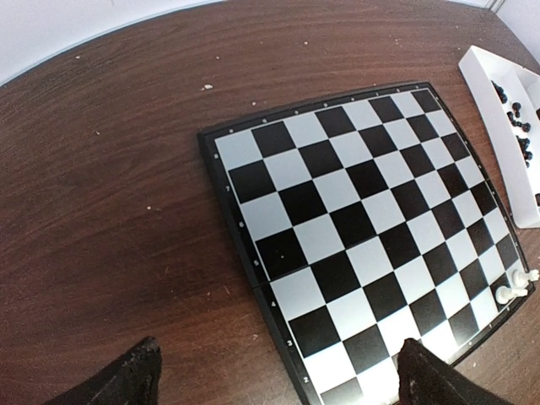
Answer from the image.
the point at (412,375) depth from viewpoint:
8.0 cm.
the point at (252,280) ↔ the point at (55,304) distance:
18.7 cm.
the point at (252,280) depth:
20.5 cm.
